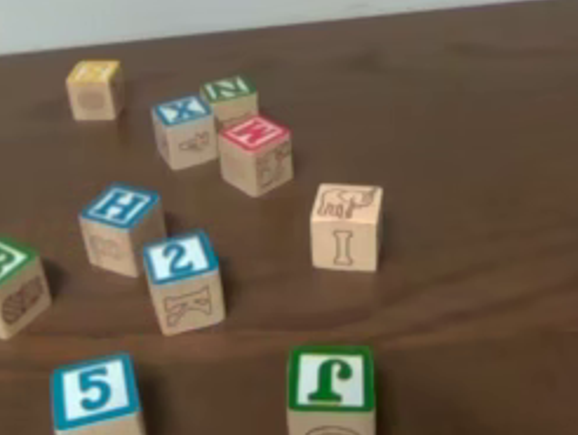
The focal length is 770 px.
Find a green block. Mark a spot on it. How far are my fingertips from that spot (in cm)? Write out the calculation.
Where the fingertips would meet: at (209, 430), depth ≈ 9.5 cm
Green block: at (330, 372), depth ≈ 27.2 cm
Ahead = object depth - fingertip depth = 27.2 - 9.5 = 17.7 cm
Right of the fingertips ≈ 4.3 cm
Down from the fingertips ≈ 4.5 cm
Straight-line distance = √(ahead² + right² + down²) = √(17.7² + 4.3² + 4.5²) = 18.8 cm
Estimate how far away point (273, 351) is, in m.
0.324
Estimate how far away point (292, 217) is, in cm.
40.3
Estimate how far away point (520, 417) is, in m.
0.283
